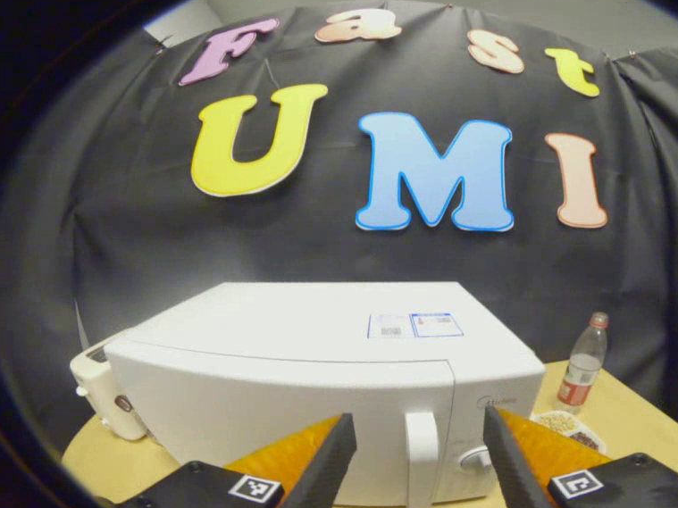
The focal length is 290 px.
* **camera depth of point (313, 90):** 60.0 cm
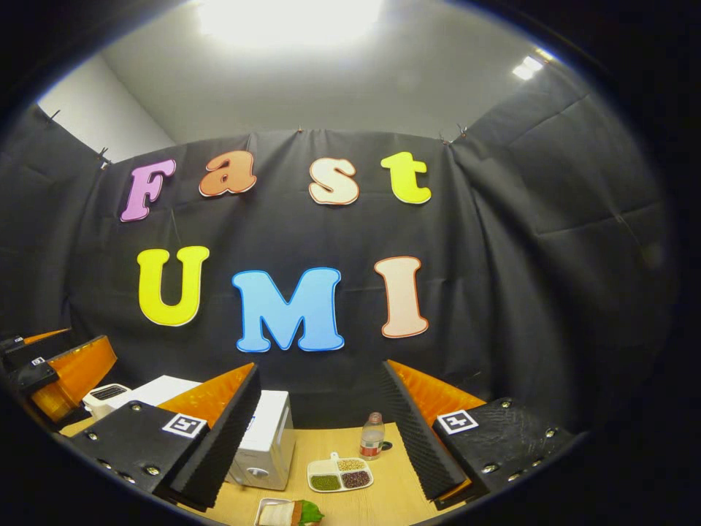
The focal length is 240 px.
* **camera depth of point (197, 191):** 69.0 cm
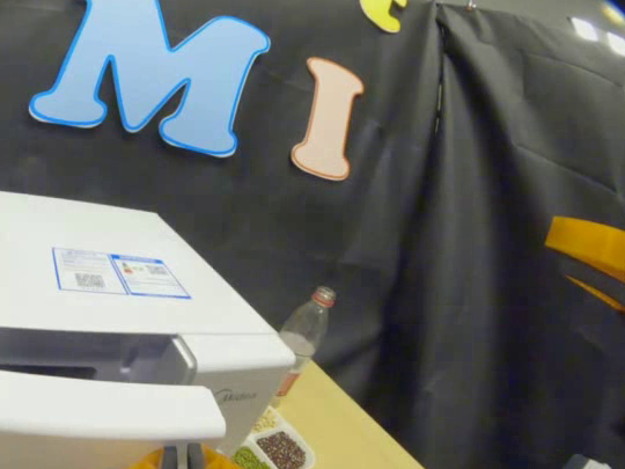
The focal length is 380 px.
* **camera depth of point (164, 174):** 57.3 cm
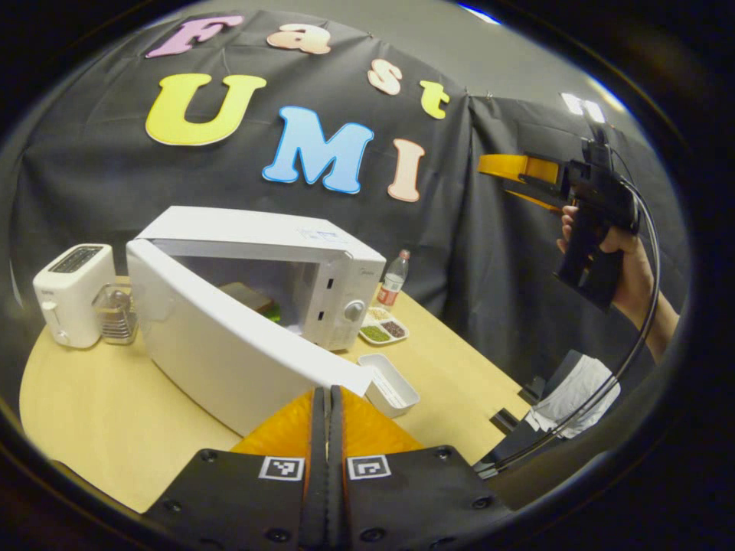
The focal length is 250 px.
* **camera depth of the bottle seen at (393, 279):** 75.5 cm
